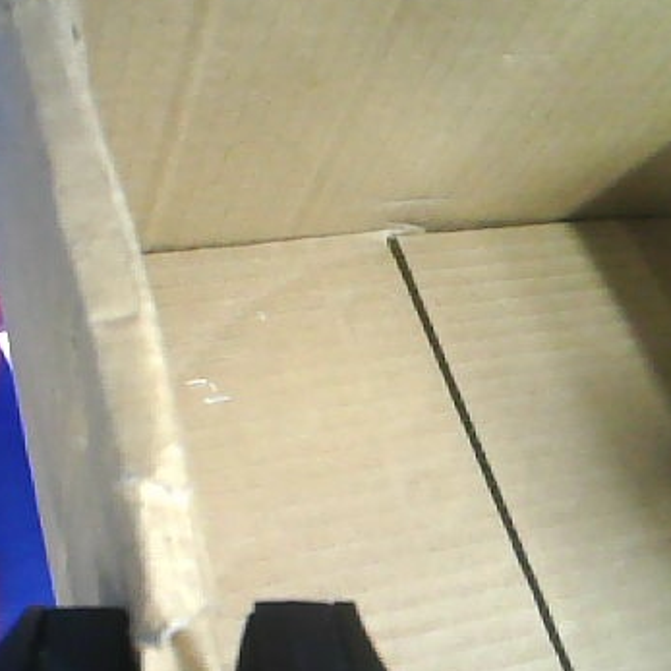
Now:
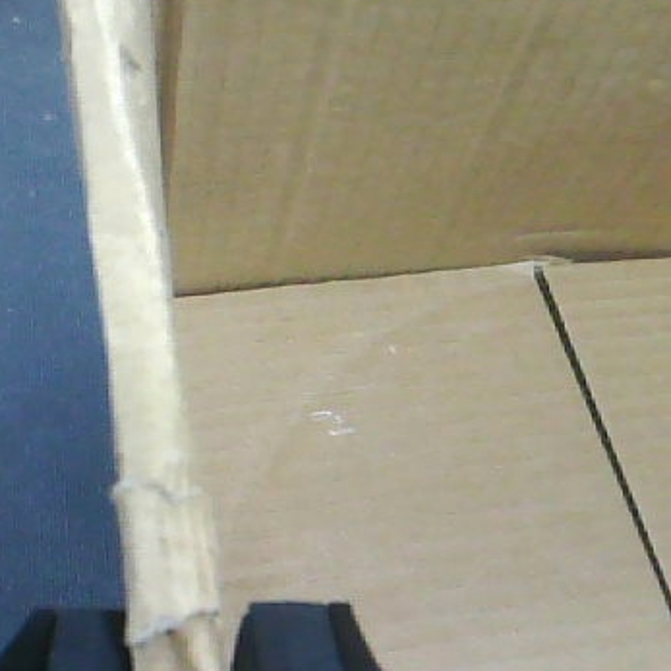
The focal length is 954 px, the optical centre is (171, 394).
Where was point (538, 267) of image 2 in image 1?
[393, 236]
